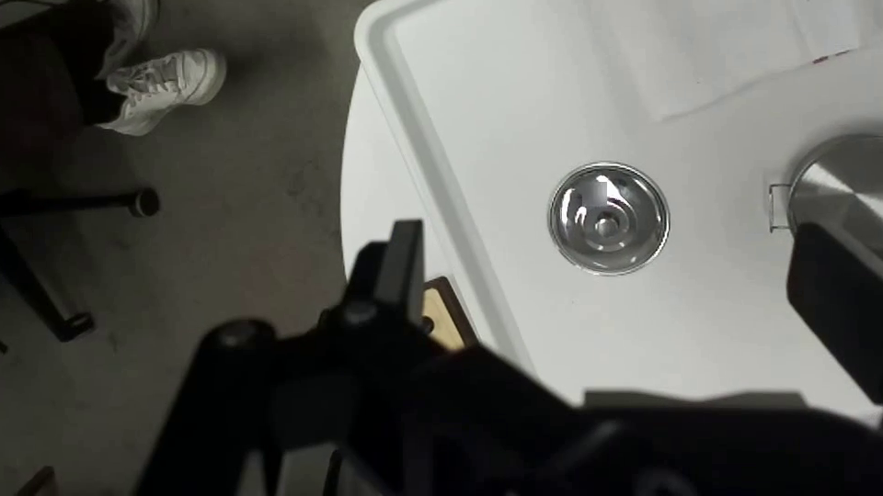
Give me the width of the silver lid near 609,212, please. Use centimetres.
9.3 cm
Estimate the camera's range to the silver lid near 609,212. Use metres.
0.535 m
